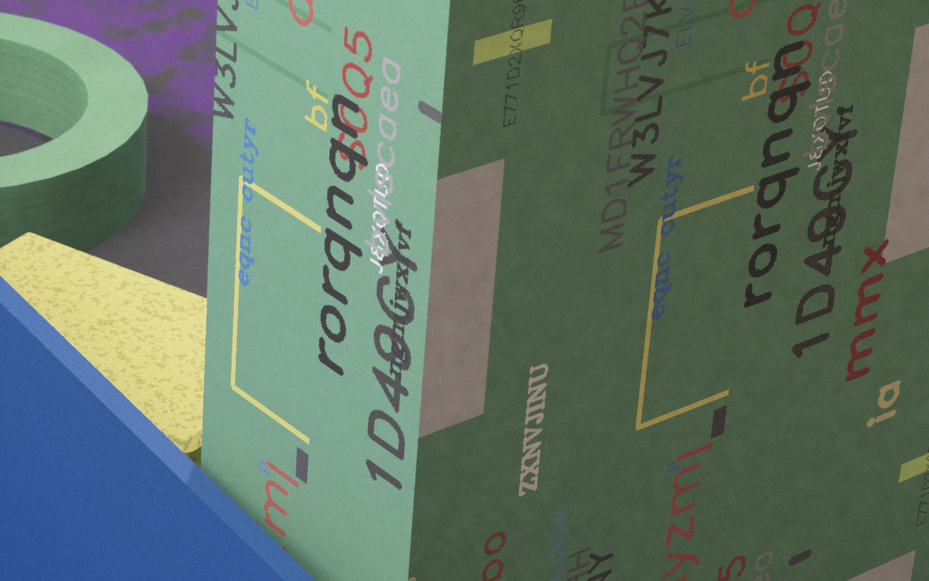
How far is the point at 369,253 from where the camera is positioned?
0.57 meters

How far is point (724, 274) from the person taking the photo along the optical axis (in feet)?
1.99

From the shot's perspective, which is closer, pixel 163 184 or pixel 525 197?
pixel 525 197

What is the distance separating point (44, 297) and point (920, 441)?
211 mm

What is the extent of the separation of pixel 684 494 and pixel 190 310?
6.94 inches

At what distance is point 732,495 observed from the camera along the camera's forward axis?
2.084 feet

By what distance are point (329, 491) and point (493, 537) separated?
1.18 inches

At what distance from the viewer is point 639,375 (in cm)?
60.2

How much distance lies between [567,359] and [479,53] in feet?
0.23

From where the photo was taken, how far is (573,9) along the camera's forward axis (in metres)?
0.55

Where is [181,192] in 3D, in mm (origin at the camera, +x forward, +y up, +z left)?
(873, 25, 73)

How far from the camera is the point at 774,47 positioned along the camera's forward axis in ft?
1.93

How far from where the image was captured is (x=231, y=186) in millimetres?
593

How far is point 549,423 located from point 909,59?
0.10 meters

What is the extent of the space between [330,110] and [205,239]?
29.1 cm

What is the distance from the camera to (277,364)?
597mm

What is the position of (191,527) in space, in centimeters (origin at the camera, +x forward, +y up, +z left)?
(61.3, -4.3, 5.0)

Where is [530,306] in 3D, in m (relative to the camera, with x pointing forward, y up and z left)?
(0.574, -0.003, -0.011)

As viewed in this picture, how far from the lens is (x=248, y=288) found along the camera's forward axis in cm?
59.8

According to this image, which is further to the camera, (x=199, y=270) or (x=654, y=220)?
(x=199, y=270)
